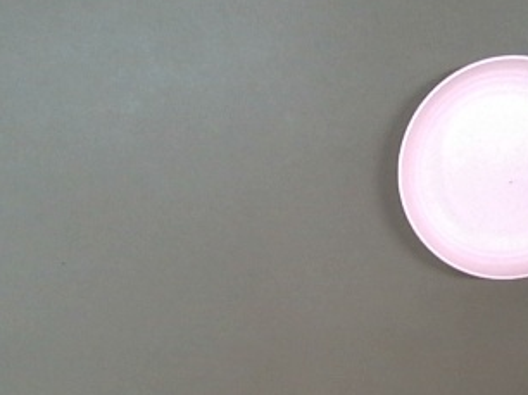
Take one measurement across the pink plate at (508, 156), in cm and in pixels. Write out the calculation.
Real size ≈ 19.9 cm
Edge pixels: (509, 56), (509, 278)
Size in the image = 278 − 56 = 222 px
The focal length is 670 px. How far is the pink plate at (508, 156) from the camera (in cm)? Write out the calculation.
Distance = focal length × real size ÷ size in the image = 670 × 19.9 ÷ 222 = 60.1 cm
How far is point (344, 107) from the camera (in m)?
0.61
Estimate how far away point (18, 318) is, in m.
0.67
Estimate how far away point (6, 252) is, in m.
0.66
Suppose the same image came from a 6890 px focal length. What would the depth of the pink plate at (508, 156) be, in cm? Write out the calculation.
Distance = focal length × real size ÷ size in the image = 6890 × 19.9 ÷ 222 = 617.6 cm
